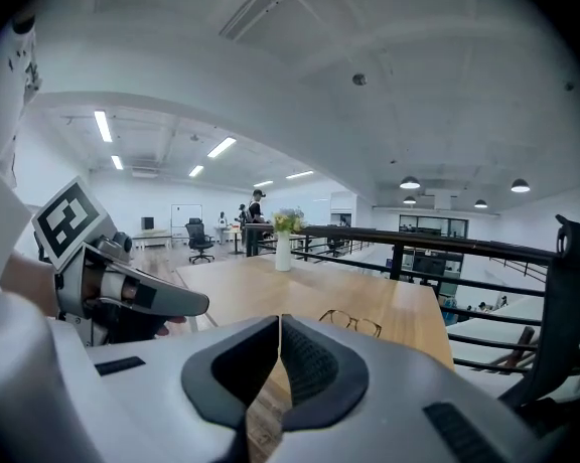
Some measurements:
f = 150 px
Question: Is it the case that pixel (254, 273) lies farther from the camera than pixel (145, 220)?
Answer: No.

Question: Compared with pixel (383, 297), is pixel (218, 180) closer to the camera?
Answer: No.

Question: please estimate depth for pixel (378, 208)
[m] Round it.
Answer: 6.3

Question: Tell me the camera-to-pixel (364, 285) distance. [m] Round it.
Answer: 0.7

